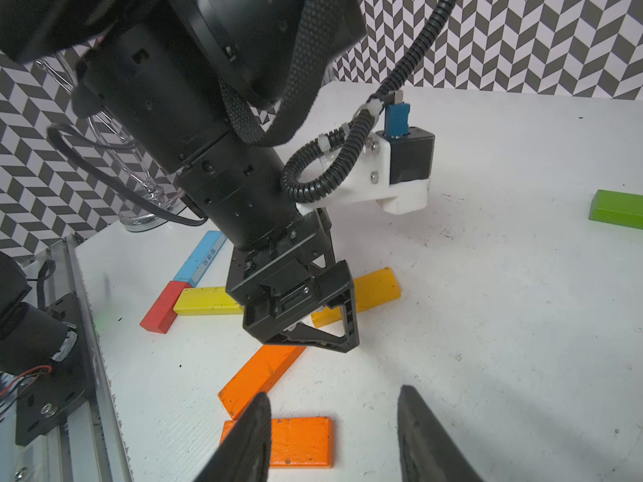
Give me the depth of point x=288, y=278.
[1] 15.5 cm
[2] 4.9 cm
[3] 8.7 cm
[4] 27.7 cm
[1]

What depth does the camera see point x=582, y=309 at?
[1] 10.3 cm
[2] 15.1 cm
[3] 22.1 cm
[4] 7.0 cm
[3]

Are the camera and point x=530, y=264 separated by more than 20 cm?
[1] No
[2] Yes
[2]

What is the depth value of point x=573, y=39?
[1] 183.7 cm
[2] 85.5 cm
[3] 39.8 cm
[3]

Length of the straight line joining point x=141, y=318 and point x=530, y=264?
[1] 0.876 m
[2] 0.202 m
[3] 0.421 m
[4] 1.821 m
[3]

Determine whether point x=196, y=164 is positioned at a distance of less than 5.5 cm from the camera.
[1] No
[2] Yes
[1]

